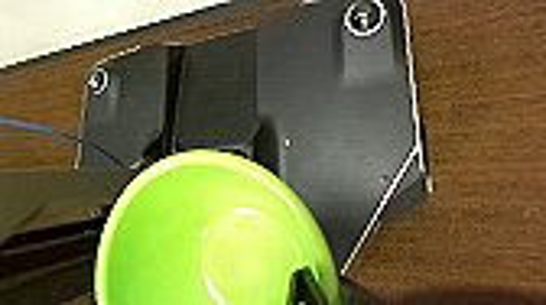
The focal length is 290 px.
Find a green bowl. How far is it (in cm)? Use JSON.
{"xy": [216, 235], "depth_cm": 17.7}
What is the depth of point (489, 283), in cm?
50.7
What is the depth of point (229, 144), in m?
0.510
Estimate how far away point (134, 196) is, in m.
0.149
